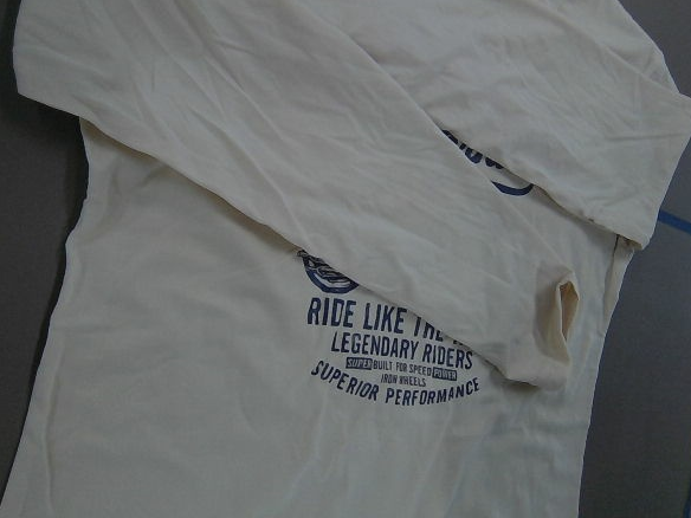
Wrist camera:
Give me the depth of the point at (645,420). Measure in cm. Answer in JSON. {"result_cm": 49}
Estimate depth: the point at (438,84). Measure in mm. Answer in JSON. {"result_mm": 369}
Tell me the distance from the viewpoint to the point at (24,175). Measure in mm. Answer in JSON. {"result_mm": 262}
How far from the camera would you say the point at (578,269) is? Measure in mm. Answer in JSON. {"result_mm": 439}
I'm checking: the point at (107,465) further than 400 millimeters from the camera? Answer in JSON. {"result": false}
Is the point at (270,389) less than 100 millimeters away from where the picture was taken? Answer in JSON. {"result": false}
